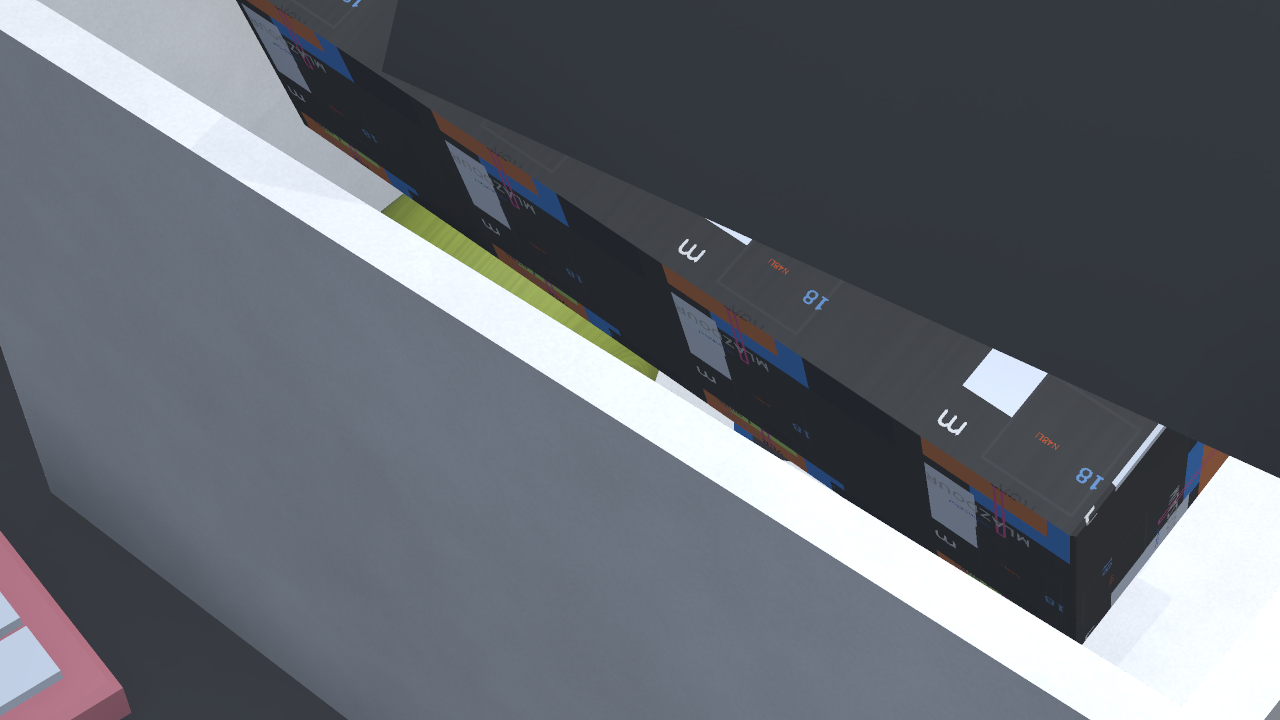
Q: distance from the surface at (810, 215) to the surface at (987, 171)?
A: Roughly 3.3 cm.
Q: So how far away from us is the surface at (813, 277) in this picture?
A: Roughly 42.0 cm from the viewpoint.
Q: the surface at (937, 707) further than 19 cm from cam
Yes or no?
A: yes
Q: What depth does the camera see the surface at (195, 2) at?
A: 51.2 cm from the camera.
Q: Estimate the distance that separates the surface at (636, 245) and the surface at (195, 2).
A: ~14.2 cm
